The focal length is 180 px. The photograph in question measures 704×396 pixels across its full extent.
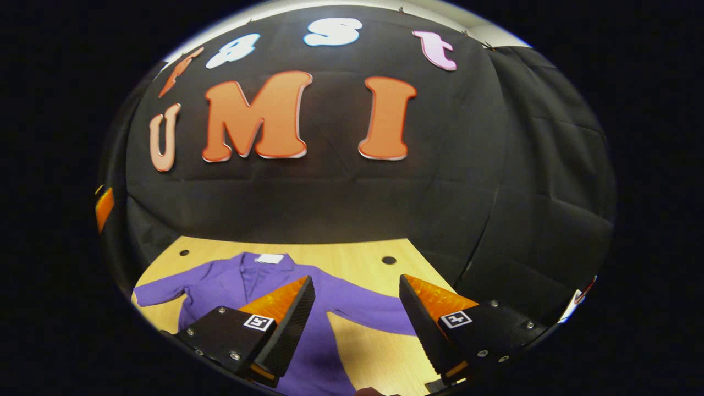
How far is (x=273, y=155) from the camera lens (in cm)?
46.7

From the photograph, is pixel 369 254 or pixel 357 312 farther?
pixel 369 254

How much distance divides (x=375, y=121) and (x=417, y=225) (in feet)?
1.644

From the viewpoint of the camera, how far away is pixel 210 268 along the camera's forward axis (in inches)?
16.10

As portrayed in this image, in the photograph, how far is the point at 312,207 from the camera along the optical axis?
58.8 cm

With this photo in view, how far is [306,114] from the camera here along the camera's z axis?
429mm

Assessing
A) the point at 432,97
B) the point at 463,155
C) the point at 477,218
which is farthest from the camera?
the point at 477,218

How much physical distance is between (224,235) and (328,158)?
55.6cm

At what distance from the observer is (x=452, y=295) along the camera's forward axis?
0.090 metres

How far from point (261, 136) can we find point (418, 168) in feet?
1.722

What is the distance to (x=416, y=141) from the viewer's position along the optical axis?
52.8 centimetres

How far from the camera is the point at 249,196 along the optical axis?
1.714 feet

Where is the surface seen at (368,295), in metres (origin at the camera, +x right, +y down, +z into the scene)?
(0.043, 0.287, 0.423)

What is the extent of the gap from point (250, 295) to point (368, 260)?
1.357ft

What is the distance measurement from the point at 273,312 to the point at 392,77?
2.083 ft

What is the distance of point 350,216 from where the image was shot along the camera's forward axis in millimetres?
637

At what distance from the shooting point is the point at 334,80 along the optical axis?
389 mm

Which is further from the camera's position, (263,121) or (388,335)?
(263,121)

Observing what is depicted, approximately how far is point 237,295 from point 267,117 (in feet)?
1.831

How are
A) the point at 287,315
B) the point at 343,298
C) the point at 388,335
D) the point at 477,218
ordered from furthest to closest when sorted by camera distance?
the point at 477,218
the point at 343,298
the point at 388,335
the point at 287,315

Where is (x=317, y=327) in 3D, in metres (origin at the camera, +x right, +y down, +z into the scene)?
(-0.080, 0.313, 0.294)

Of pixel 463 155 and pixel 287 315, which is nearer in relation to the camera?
pixel 287 315

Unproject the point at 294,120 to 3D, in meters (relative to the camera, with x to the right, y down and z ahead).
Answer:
(-0.166, -0.264, 0.429)
